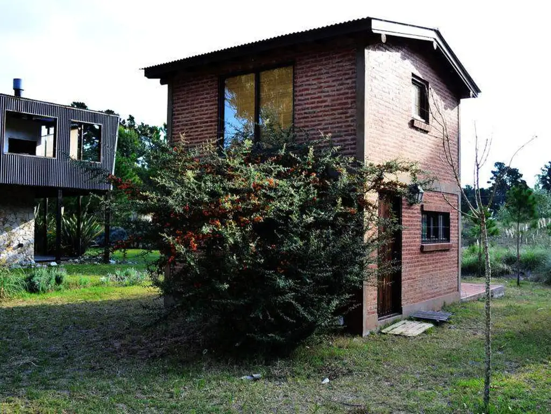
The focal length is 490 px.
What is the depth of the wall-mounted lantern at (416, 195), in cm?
851.6
